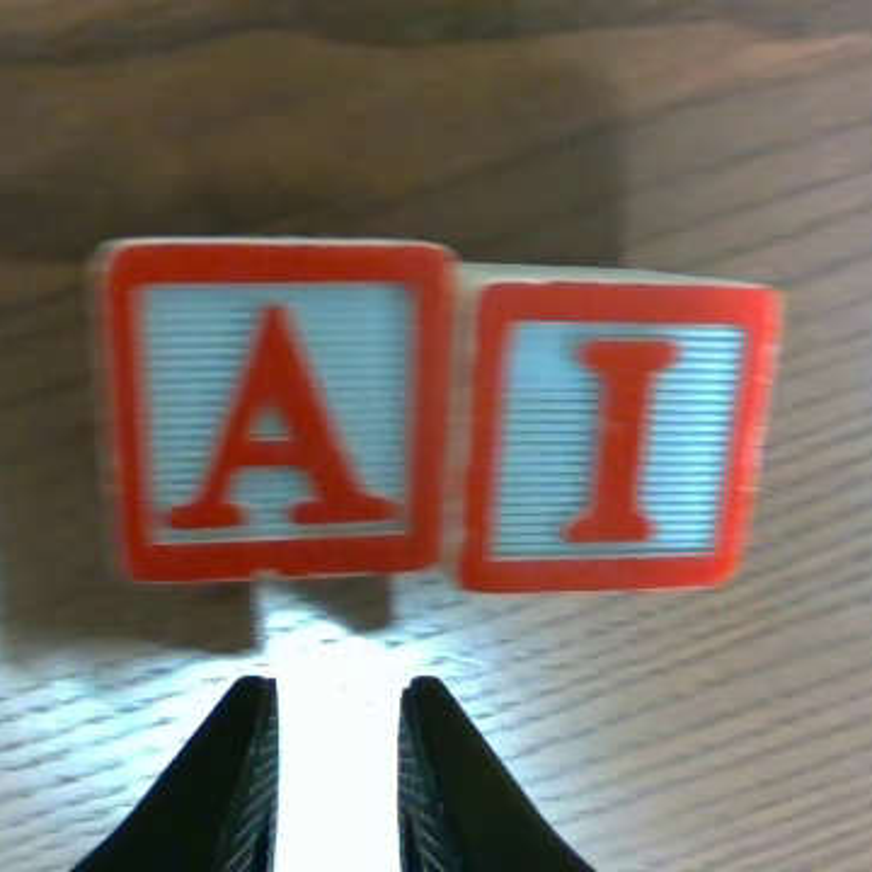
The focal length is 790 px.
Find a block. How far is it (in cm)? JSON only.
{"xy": [274, 362], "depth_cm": 6.7}
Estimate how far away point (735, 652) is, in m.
0.117
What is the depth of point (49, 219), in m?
0.089
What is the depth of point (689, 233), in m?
0.100
